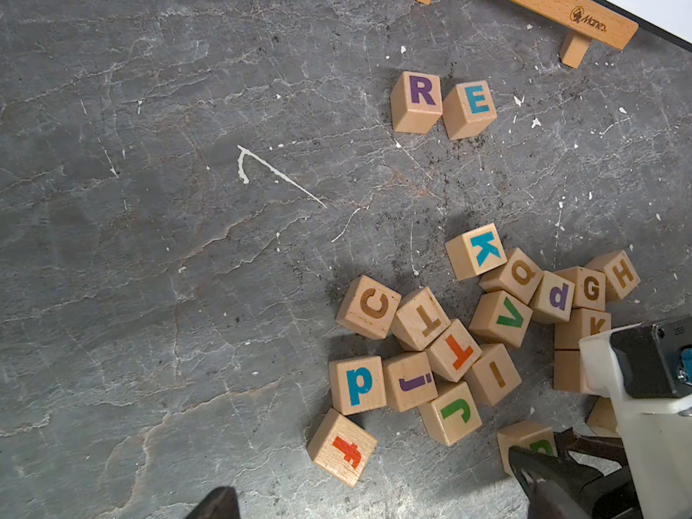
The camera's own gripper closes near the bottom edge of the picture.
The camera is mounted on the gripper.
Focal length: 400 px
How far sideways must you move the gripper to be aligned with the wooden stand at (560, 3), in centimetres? Right 14.0 centimetres
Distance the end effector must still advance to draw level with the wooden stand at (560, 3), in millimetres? 311 millimetres
